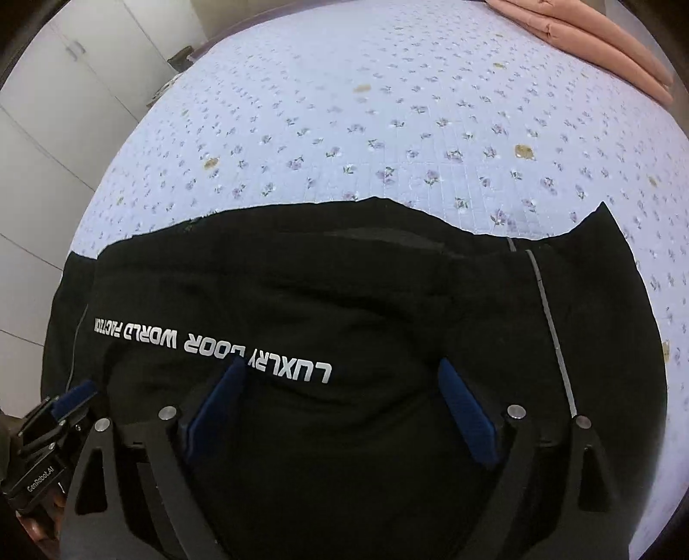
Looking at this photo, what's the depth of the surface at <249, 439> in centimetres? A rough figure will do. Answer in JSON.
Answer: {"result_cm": 10}
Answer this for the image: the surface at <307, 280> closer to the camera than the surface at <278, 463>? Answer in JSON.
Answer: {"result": false}
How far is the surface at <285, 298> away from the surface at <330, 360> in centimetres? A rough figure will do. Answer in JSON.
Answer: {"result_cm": 4}
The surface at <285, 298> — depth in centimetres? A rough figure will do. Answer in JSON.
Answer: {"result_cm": 13}
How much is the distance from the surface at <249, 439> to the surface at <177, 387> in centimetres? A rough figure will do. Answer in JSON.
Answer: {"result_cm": 5}
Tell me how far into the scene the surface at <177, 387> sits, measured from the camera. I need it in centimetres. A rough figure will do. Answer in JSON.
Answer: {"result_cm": 11}
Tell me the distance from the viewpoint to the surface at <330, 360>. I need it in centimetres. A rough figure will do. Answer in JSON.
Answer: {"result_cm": 11}
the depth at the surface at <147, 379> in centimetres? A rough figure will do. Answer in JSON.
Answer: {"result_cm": 11}
